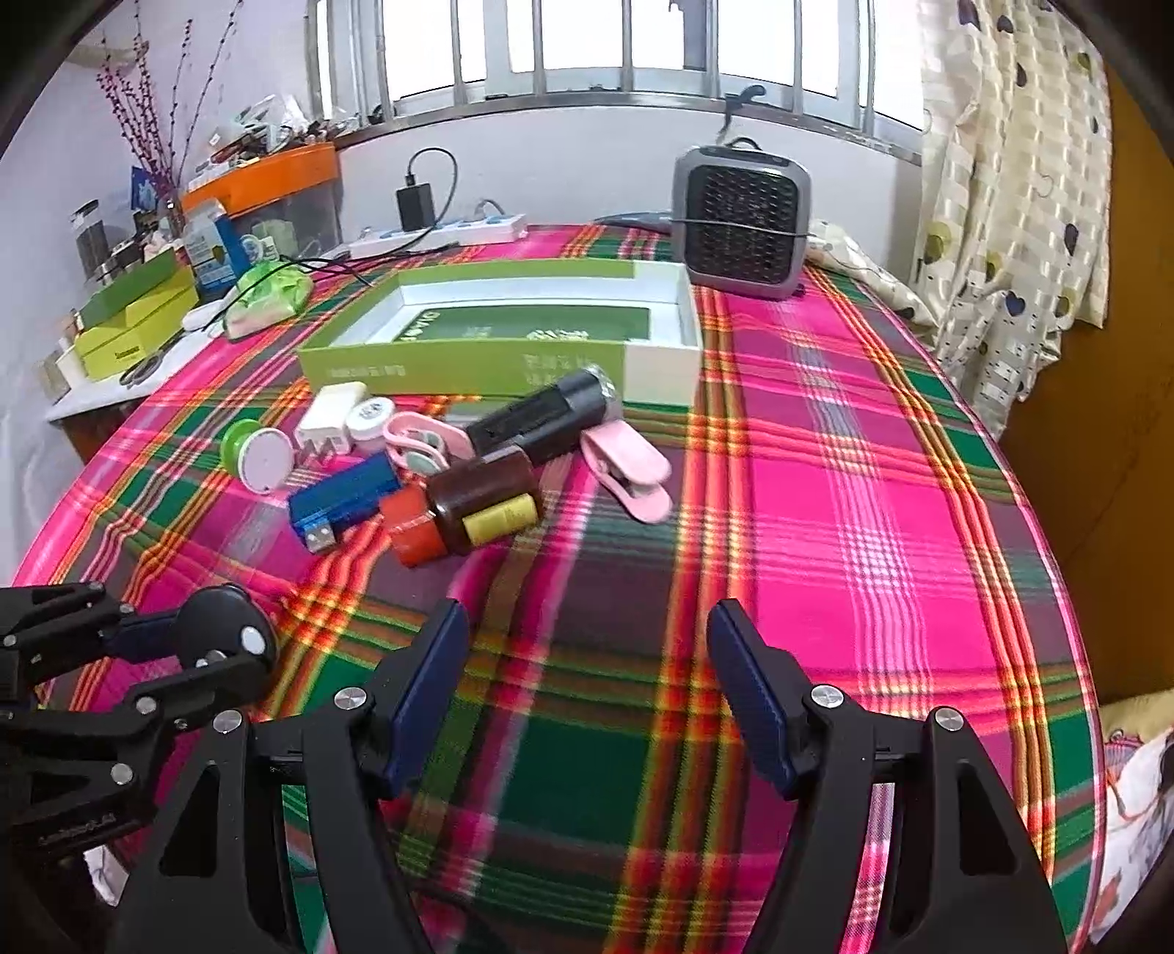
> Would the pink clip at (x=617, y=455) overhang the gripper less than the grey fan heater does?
Yes.
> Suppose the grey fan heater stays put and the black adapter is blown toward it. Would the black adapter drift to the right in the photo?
Yes.
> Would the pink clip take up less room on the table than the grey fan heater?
Yes.
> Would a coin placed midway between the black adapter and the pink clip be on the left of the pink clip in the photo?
Yes.
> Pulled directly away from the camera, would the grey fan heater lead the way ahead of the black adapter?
No.
